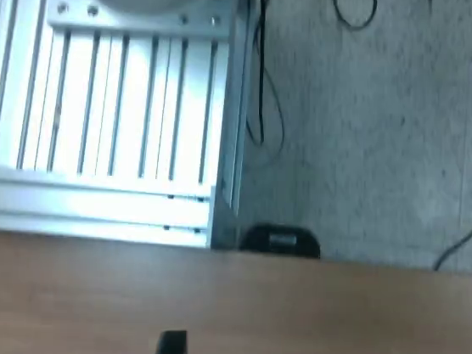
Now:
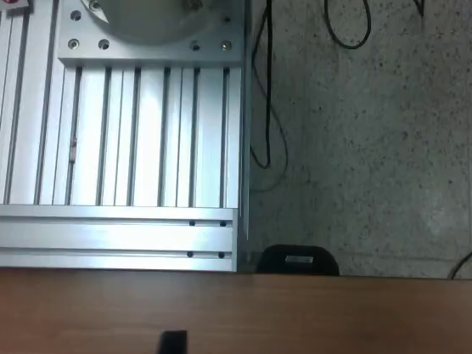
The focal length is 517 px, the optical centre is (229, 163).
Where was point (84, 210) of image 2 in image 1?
[66, 177]
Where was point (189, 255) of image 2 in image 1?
[166, 228]
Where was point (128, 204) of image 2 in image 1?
[109, 174]
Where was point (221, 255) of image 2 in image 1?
[196, 231]
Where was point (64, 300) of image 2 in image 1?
[42, 263]
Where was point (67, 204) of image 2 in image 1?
[49, 170]
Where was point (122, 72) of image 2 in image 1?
[110, 40]
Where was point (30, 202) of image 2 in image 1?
[14, 166]
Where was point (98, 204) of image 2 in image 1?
[79, 172]
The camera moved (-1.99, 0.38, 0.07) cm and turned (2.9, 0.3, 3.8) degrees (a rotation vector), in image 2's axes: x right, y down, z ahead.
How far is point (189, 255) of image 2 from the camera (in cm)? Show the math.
Same point in image 1: (166, 228)
Lens distortion: small
Corrected for the turn = (166, 228) rotated by (-2.9, -0.3, -3.8) degrees = (168, 259)
Shift in x = 168 − 189 = -21 px
Pixels from centre = 168 − 229 = -61 px
Depth = (focal length × move right − pixels from centre × move ahead) ÷ shift = (517 × (-1.99) − (-61) × 0.07) ÷ (-21) = (-1028.83 − (-4.27)) ÷ (-21) = -1024.56 ÷ (-21) = 48.8 cm
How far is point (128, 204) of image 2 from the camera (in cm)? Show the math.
Same point in image 1: (109, 174)
Lens distortion: small
Corrected for the turn = (109, 174) rotated by (-2.9, -0.3, -3.8) degrees = (108, 208)
Shift in x = 108 − 128 = -20 px
Pixels from centre = 108 − 229 = -121 px
Depth = (focal length × move right − pixels from centre × move ahead) ÷ shift = (517 × (-1.99) − (-121) × 0.07) ÷ (-20) = (-1028.83 − (-8.47)) ÷ (-20) = -1020.36 ÷ (-20) = 51.0 cm
